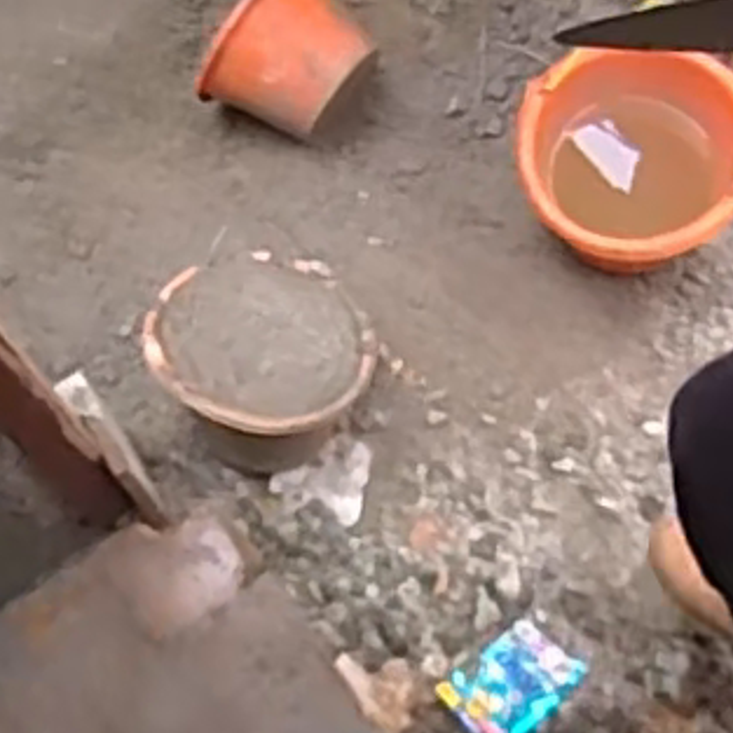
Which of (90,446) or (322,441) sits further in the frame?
(322,441)

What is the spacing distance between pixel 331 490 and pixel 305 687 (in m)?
0.23

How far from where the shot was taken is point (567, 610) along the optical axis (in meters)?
1.49

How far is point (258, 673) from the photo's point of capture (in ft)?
4.72

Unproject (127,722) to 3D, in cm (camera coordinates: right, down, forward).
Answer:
(-24.5, 36.4, 141.8)

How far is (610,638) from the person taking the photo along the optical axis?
1462 millimetres

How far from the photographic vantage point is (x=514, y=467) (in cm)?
157.4

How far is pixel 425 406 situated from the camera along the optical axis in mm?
1601

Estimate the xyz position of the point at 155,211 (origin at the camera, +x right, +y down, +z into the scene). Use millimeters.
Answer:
(-279, -206, 1739)

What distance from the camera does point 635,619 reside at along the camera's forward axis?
1471mm

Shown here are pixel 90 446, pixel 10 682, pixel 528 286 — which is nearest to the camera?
pixel 90 446

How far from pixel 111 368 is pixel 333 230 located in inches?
12.86

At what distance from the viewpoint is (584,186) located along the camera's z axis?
1498mm

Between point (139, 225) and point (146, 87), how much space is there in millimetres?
223

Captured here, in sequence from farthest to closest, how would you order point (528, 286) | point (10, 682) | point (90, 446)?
1. point (528, 286)
2. point (10, 682)
3. point (90, 446)

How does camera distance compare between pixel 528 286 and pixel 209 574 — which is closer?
pixel 209 574

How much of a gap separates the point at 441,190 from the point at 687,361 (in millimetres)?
384

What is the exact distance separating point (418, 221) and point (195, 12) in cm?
47.5

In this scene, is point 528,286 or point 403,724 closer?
point 403,724

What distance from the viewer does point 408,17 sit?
175.7 cm

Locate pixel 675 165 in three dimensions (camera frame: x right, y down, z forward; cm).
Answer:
(36.4, -23.6, 151.0)

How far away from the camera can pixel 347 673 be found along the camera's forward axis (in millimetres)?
1461

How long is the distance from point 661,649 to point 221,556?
490 millimetres
